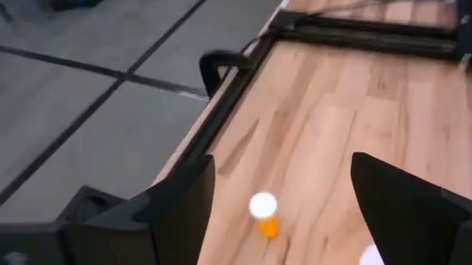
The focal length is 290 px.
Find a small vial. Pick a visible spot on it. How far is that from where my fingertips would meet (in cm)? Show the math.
Where the fingertips would meet: pixel (281, 166), depth ~ 11.0 cm
Small vial: pixel (263, 206), depth ~ 26.7 cm
Forward = object depth - fingertip depth = 26.7 - 11.0 = 15.7 cm
Right of the fingertips ~ -0.2 cm
Down from the fingertips ~ 6.5 cm
Distance = sqrt(forward**2 + right**2 + down**2) = sqrt(15.7**2 + (-0.2)**2 + 6.5**2) = 17.0 cm
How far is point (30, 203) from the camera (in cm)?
136.9
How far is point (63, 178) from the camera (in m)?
1.445
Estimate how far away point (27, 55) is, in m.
2.347
